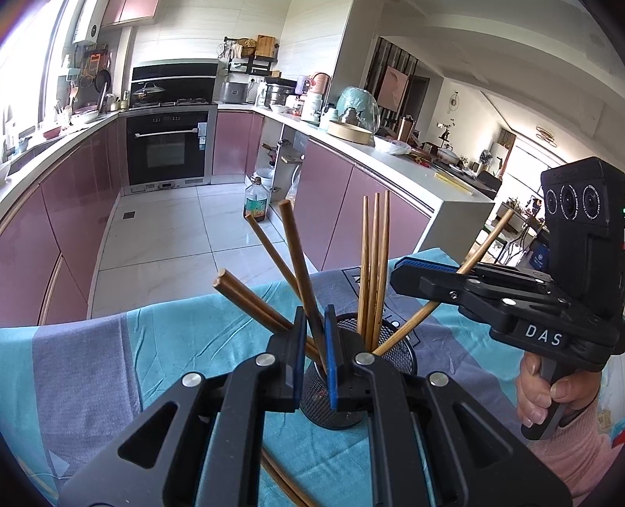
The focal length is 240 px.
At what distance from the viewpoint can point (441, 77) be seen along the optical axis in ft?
10.175

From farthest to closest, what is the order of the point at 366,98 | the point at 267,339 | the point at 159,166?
1. the point at 159,166
2. the point at 366,98
3. the point at 267,339

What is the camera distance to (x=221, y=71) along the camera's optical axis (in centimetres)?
179.4

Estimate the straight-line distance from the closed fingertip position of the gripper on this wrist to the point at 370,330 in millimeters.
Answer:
90

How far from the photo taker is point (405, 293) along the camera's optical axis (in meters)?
0.136

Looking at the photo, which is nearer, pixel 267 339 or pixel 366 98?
pixel 267 339

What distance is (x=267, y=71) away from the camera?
6.726ft

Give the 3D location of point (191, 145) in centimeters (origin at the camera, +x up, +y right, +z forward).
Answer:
(93.8, -109.0, 177.1)

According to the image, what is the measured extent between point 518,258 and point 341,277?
4256 mm

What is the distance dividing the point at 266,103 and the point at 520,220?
4563 mm

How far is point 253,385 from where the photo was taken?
0.219 feet

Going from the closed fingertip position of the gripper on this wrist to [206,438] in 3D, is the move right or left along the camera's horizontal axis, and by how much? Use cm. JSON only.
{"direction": "left", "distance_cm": 3.4}

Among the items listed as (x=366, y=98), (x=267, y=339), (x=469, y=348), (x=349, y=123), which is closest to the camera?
(x=267, y=339)

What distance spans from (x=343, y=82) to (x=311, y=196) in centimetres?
96.3

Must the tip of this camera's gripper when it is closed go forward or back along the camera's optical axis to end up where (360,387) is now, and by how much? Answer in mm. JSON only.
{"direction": "back", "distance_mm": 59}

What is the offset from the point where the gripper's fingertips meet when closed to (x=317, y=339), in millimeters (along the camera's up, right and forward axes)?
(-12, 2, -8)

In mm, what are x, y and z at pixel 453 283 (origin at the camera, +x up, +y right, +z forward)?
(-17, 76, 116)

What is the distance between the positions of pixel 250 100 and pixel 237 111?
0.999ft

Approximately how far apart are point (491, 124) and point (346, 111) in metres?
5.739

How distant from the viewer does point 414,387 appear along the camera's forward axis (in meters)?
0.070

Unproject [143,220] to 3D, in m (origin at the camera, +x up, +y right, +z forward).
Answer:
(0.235, -1.301, 1.475)

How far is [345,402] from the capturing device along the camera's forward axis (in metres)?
0.067

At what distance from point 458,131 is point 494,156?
172.5 centimetres

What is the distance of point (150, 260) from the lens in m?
1.220

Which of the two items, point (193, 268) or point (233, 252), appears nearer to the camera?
point (193, 268)

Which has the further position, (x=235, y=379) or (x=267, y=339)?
(x=267, y=339)

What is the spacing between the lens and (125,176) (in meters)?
1.564
